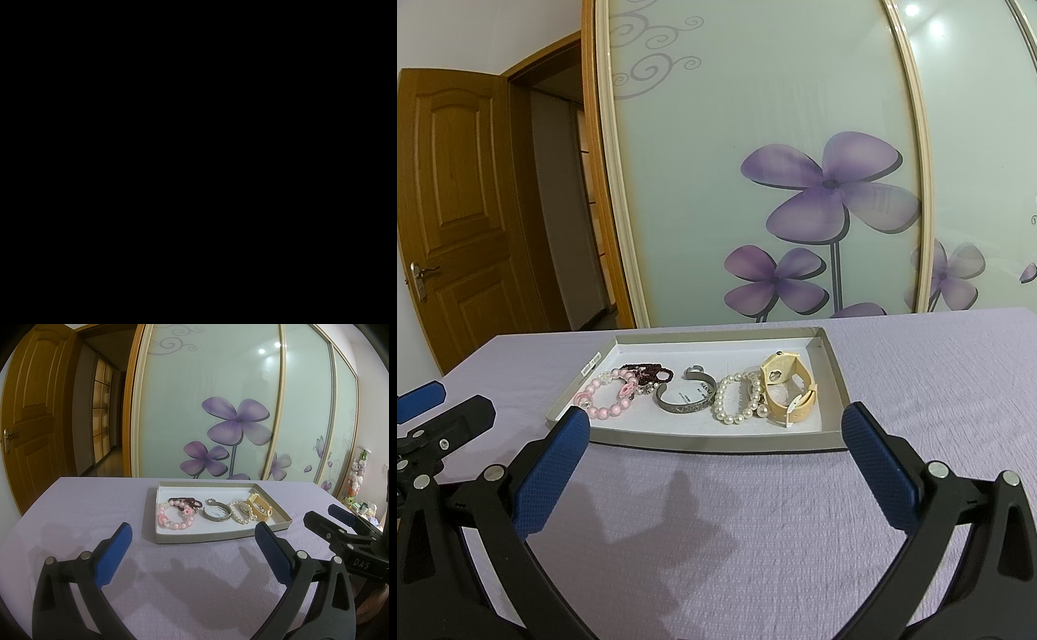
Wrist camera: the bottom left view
### What's the distance to the shallow grey cardboard tray near (220, 536) from the camera position, in cm?
The depth at the shallow grey cardboard tray near (220, 536) is 24.7 centimetres.

### How far away does pixel (125, 478) sit from the point where this was shot, in cm?
The distance between the lens and pixel (125, 478) is 42.9 centimetres.

### Give the depth of pixel (249, 433) relative to the camera. Answer in cm.
The image puts pixel (249, 433) at a depth of 79.0 centimetres.

### Find the distance between pixel (241, 580) and the camera. Answer in cm.
The camera sees pixel (241, 580) at a depth of 18.2 centimetres.

